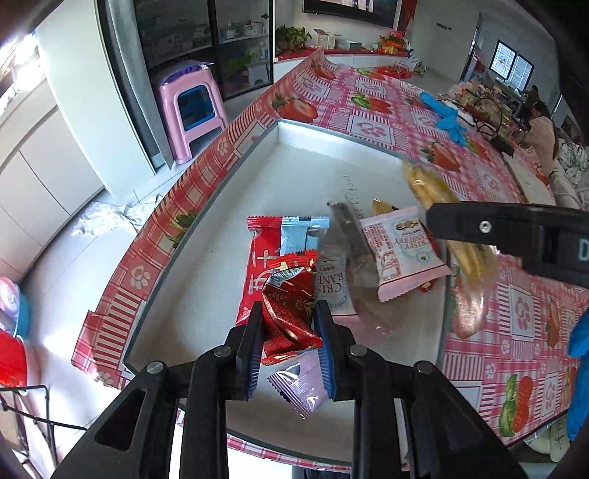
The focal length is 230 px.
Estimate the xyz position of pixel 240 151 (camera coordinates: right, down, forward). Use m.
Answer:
(-0.055, -0.113, 0.233)

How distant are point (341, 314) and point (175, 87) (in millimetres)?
1115

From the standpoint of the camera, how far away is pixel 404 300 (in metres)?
0.17

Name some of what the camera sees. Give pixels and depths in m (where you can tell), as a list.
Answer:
- light blue packet [304, 234]: 0.162 m
- pink-and-white cranberry packet [403, 251]: 0.147 m
- white tray [317, 170]: 0.239 m
- dark see-through wrapper [348, 236]
- long red wrapper [258, 273]: 0.158 m
- grey-white cranberry pack [333, 291]: 0.149 m

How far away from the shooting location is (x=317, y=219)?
170mm

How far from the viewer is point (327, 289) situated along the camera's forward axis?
0.15m

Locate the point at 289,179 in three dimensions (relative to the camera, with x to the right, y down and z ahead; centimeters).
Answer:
(0.1, -7.6, 23.0)

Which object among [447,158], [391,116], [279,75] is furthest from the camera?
[279,75]

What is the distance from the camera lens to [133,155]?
829mm

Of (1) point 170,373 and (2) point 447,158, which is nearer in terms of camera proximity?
(1) point 170,373

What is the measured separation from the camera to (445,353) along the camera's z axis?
151mm

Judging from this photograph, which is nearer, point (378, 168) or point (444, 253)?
point (444, 253)

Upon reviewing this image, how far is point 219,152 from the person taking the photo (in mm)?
205

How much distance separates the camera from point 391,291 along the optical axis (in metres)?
0.14

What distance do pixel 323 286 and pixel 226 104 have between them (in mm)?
1619

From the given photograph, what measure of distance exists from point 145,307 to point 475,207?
19.8cm

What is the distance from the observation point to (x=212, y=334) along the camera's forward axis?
15.5 cm

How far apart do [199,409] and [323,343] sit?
0.05 m
